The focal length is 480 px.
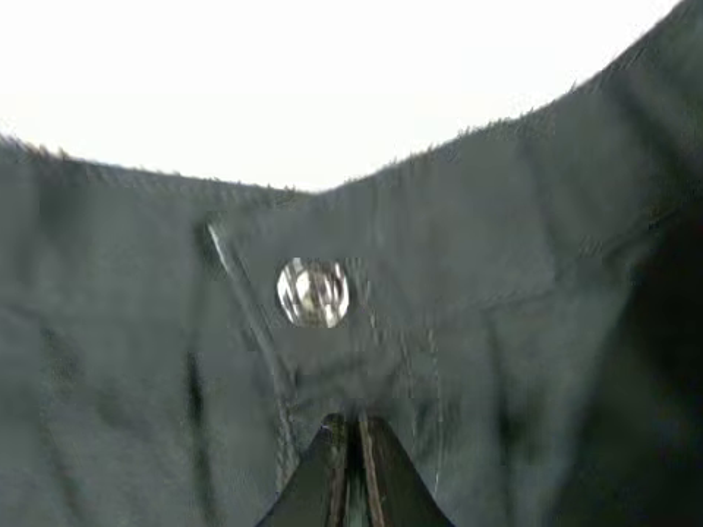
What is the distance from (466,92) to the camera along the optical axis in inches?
4.69

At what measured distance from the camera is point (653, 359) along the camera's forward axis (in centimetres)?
12.2

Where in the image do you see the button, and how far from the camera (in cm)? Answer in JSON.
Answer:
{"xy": [312, 290], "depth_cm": 11.6}

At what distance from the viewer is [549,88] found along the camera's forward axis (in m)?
0.12

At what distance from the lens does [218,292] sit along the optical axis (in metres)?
0.12

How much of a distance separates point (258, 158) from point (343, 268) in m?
0.03

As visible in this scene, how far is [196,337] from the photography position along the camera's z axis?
4.63 inches

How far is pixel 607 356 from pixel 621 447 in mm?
24

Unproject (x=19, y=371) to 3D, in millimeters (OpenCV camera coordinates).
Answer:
(-83, 27, 119)

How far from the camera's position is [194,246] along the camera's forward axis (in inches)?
4.62

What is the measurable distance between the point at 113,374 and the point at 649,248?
0.464 feet

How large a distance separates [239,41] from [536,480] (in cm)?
13.4

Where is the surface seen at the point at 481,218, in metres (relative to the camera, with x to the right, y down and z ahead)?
(0.033, -0.011, 0.119)

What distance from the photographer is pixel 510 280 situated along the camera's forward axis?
0.12 metres

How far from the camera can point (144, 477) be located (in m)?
0.12
